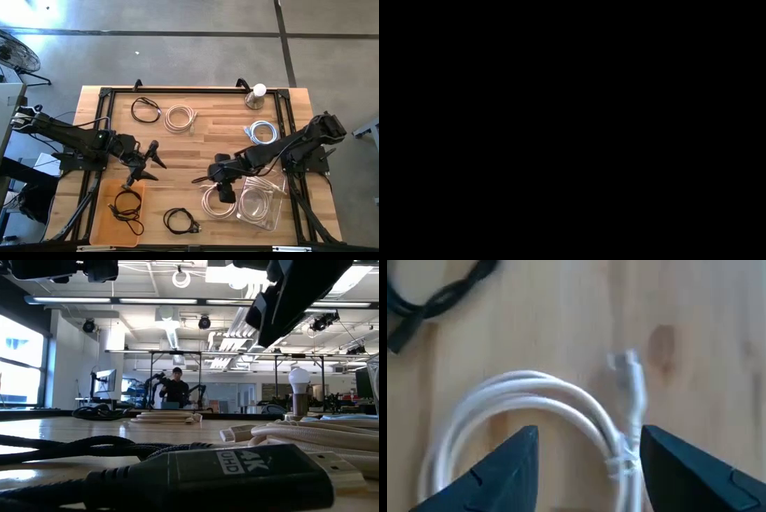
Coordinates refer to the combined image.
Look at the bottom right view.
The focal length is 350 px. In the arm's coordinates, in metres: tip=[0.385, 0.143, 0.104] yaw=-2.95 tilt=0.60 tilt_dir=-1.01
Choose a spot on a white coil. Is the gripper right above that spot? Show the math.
White coil: at (553, 396)
Where the gripper would land: (621, 443)
Gap right in the picture ≈ -0.043 m
Gap up in the picture ≈ 0.031 m
Picture right, in the arm's axes = (cos(yaw), sin(yaw)) = (cos(-2.95), sin(-2.95)) = (-0.982, -0.190)
Picture up, in the arm's axes = (-sin(yaw), cos(yaw)) = (0.190, -0.982)
Move = gap right × picture right + gap up × picture up = -0.043 × (-0.982, -0.190) + 0.031 × (0.190, -0.982) = (0.048, -0.022) m
Target = tip + move = (0.385, 0.143) + (0.048, -0.022) = (0.433, 0.121) m
Distance to move = √(0.048² + (-0.022)²) = 0.053 m
Lined up (within 0.02 m)? 0.053 ≥ 0.02, so no
